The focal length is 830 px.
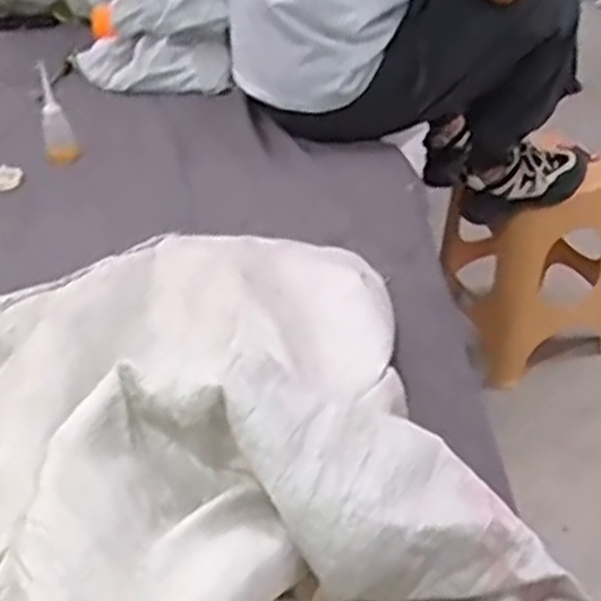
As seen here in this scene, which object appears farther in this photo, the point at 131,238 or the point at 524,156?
the point at 524,156

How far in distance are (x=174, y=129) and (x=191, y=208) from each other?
302 millimetres

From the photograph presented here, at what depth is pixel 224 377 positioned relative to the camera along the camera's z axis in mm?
574

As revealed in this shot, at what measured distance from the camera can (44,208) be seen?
1352 mm

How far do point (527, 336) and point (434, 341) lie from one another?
1.08m

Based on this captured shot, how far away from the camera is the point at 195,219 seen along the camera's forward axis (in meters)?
1.32

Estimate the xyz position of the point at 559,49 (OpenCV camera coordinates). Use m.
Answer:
(0.460, -0.446, 1.473)

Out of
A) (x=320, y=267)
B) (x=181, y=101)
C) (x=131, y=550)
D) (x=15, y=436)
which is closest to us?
(x=131, y=550)

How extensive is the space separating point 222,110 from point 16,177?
1.396 feet

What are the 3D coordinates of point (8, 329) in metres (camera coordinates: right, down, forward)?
(-0.298, 0.030, 0.853)

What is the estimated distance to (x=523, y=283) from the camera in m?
2.00

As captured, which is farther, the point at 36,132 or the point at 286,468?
the point at 36,132

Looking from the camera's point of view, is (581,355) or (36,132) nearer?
(36,132)

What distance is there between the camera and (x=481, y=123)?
5.345 feet

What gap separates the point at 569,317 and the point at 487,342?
0.797 feet

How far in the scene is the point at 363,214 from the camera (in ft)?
3.92

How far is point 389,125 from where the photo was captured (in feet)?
4.65

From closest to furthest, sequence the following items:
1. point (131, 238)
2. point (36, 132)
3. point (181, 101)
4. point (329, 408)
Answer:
1. point (329, 408)
2. point (131, 238)
3. point (36, 132)
4. point (181, 101)

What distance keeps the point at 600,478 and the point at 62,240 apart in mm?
1348

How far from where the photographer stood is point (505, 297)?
2037mm

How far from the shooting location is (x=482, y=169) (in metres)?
1.74

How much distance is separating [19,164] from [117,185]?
17.4 cm

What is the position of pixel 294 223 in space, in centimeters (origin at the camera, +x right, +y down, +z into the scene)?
(-0.8, -11.4, 122.7)
